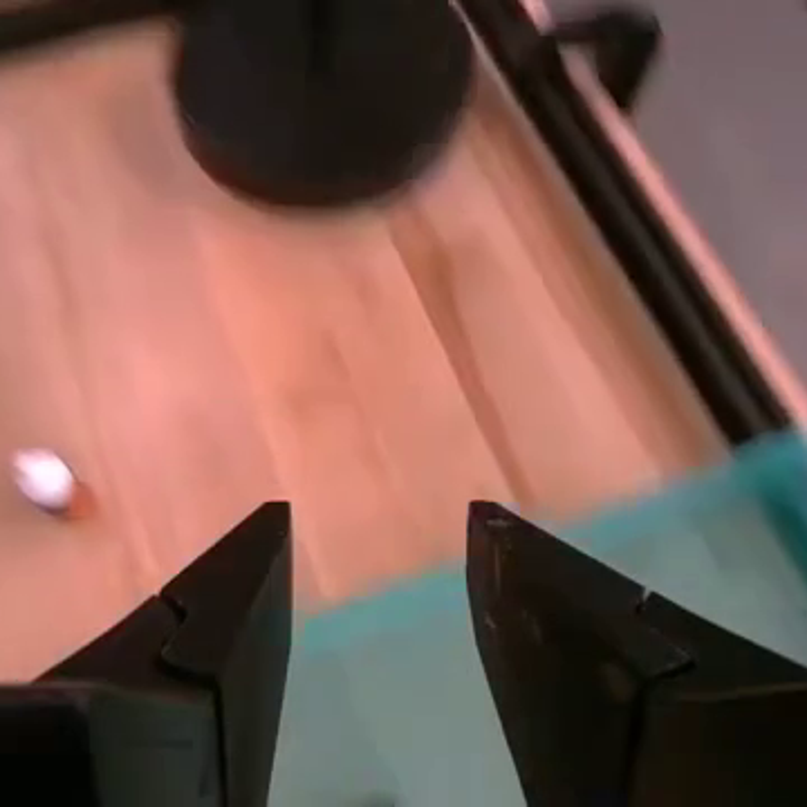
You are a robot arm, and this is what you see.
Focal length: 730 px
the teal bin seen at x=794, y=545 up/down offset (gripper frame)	Down by 9.8 centimetres.
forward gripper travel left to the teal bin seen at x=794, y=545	15.4 centimetres.
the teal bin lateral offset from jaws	Right by 18.1 centimetres.
